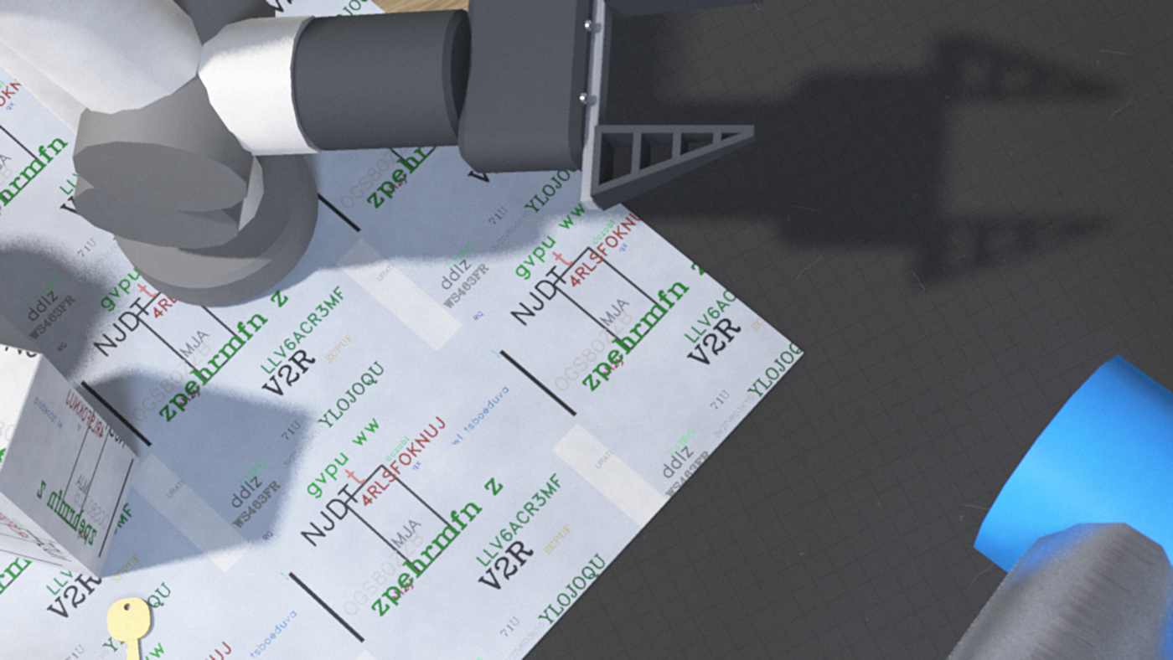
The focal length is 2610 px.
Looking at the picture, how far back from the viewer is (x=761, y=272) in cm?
134.1

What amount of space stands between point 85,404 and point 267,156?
0.178 metres

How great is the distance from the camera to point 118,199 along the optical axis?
4.121ft

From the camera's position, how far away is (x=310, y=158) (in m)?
1.390

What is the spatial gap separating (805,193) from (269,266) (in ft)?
0.916

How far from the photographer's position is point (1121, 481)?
2.926 ft

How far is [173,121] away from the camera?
3.822 ft

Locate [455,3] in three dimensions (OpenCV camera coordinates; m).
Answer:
(-0.123, -0.306, 2.449)

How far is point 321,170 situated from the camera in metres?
1.387

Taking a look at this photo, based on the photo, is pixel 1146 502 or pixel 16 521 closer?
pixel 1146 502

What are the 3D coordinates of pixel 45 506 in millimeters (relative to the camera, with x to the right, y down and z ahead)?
(-255, 83, 1232)

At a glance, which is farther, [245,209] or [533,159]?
[245,209]

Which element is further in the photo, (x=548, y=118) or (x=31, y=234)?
(x=31, y=234)

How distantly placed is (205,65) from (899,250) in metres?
0.377

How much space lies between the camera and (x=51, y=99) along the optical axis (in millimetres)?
1183

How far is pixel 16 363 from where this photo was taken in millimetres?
1187

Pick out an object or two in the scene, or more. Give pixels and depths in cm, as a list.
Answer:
- key (129,624): 130.9 cm

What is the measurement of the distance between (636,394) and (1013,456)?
19.1 centimetres
